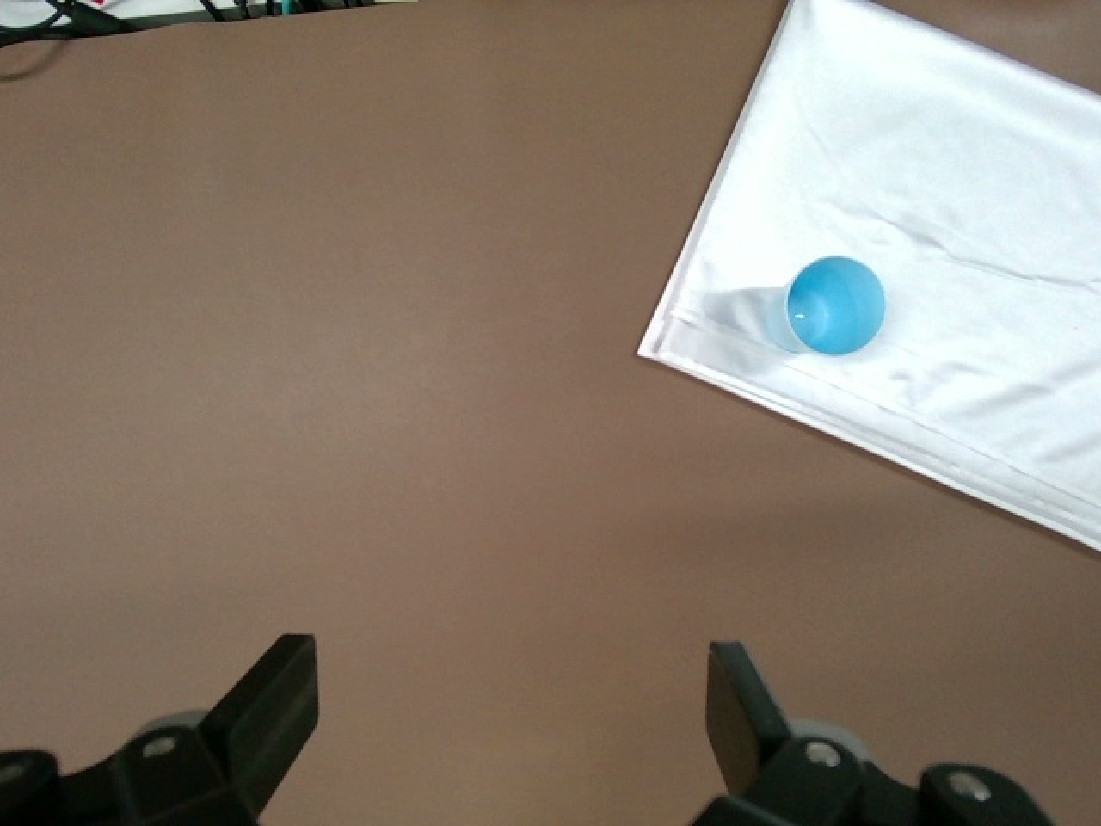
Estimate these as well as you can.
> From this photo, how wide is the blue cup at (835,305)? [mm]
76 mm.
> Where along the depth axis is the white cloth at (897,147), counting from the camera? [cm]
57.4 cm.
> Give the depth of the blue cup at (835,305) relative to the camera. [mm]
547 mm.
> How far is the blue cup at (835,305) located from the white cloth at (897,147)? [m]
0.159 m.
